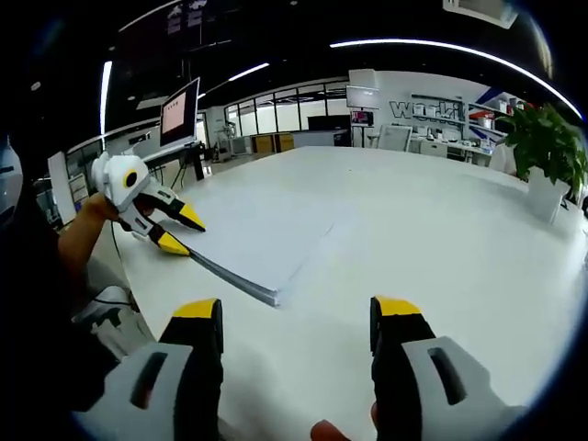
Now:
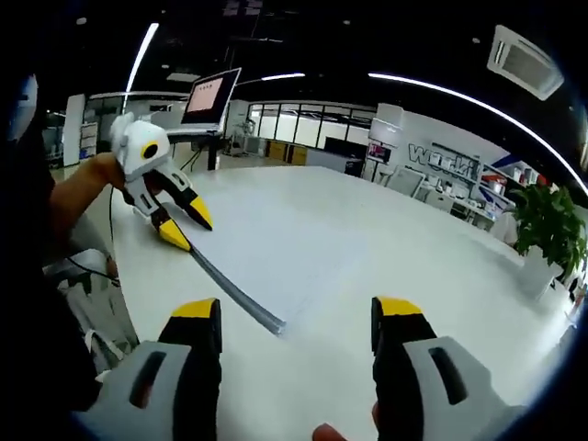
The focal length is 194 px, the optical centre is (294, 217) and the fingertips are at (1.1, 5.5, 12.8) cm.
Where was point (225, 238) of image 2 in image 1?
[219, 235]
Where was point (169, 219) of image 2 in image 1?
[164, 232]
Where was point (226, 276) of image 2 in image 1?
[222, 266]
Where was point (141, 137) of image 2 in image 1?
[119, 170]
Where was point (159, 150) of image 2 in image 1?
[139, 175]
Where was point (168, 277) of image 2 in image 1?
[173, 283]
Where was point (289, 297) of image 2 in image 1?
[280, 269]
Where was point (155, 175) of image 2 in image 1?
[143, 198]
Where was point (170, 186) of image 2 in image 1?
[158, 202]
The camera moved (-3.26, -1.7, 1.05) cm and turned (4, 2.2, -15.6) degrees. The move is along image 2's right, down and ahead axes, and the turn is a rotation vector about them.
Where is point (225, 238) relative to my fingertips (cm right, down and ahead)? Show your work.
Same point in image 1: (219, 235)
Lens distortion: too large to triangulate
Estimated depth: about 24.6 cm
Right of the camera: about -9.2 cm
Down from the camera: about 2.7 cm
From the fingertips = (right, down, depth) - fingertips = (-9.2, 2.7, 24.6) - (1.1, 5.5, 12.8) = (-10.3, -2.8, 11.8) cm
Between the fingers? no
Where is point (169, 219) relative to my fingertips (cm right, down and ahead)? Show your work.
Same point in image 1: (164, 232)
Lens distortion: too large to triangulate
Estimated depth: about 20.7 cm
Right of the camera: about -15.7 cm
Down from the camera: about 0.2 cm
From the fingertips = (right, down, depth) - fingertips = (-15.7, 0.2, 20.7) - (1.1, 5.5, 12.8) = (-16.8, -5.3, 7.9) cm
Between the fingers? no
